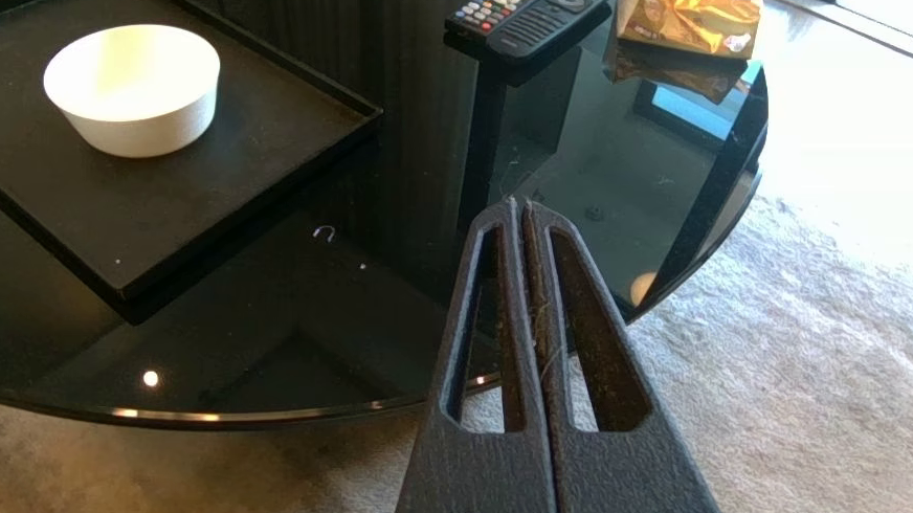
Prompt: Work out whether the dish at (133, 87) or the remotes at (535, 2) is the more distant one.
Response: remotes

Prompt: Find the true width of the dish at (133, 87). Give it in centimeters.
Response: 12.2

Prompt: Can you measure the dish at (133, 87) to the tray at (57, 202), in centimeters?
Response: 12.8

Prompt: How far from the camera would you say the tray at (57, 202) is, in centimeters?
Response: 47.6

